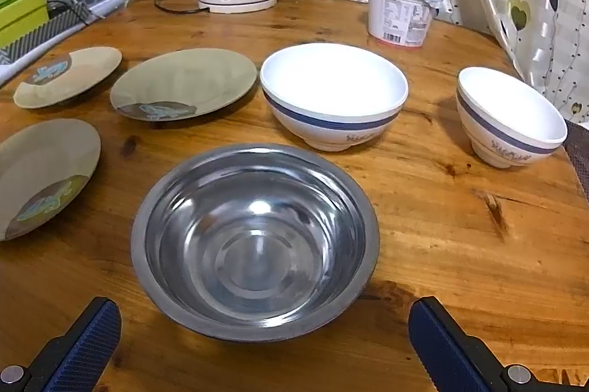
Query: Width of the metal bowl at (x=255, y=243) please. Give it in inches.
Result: 5.1 in
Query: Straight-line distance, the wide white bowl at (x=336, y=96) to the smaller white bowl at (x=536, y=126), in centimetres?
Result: 19.9 cm
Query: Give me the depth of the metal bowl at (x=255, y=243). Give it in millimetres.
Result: 214 mm
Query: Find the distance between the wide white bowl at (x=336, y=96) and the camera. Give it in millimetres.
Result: 274 mm
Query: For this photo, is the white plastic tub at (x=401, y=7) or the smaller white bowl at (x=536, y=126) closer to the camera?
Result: The smaller white bowl
